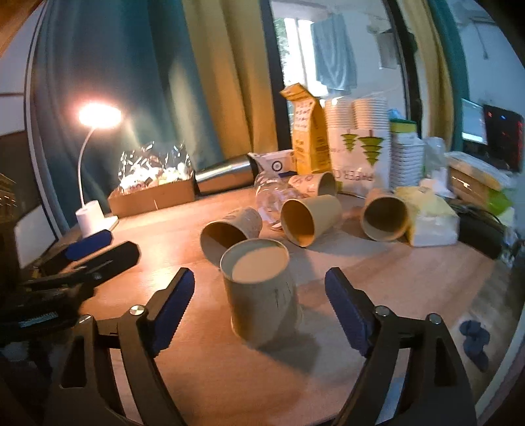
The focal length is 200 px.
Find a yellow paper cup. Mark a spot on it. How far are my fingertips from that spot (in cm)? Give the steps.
Where the fingertips would meet: at (261, 270), depth ≈ 12.9 cm
Yellow paper cup: at (262, 295), depth ≈ 13.1 cm
Ahead = object depth - fingertip depth = 13.1 - 12.9 = 0.2 cm
Right of the fingertips ≈ 0.1 cm
Down from the fingertips ≈ 1.8 cm
Total distance = √(ahead² + right² + down²) = √(0.2² + 0.1² + 1.8²) = 1.8 cm
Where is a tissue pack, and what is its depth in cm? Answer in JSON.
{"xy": [430, 219], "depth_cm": 21.0}
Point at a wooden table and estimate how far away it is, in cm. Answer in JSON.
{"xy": [409, 279], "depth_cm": 18.6}
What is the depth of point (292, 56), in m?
1.760
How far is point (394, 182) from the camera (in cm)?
36.0
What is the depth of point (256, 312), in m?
0.137
